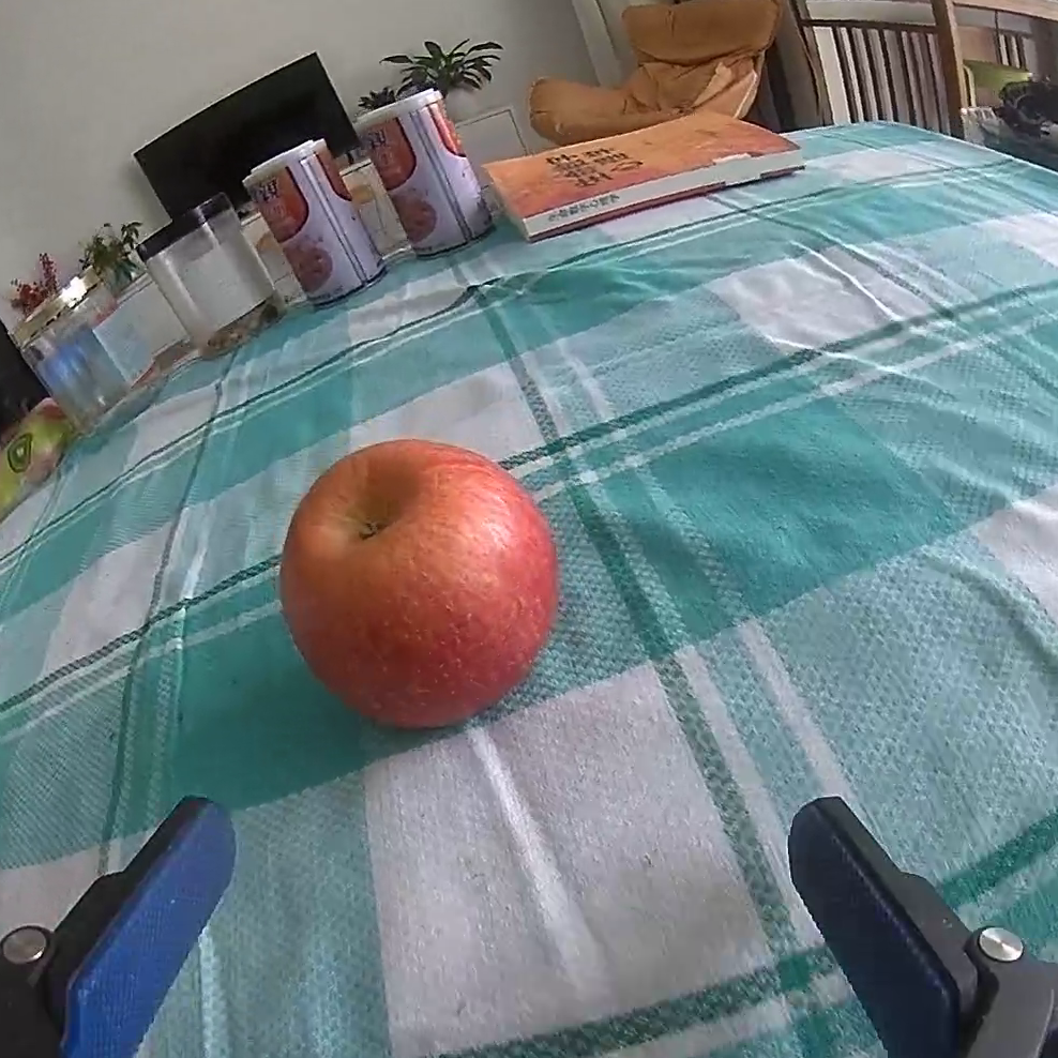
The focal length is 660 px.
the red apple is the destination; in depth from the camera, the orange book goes closer
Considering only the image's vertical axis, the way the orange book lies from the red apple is up.
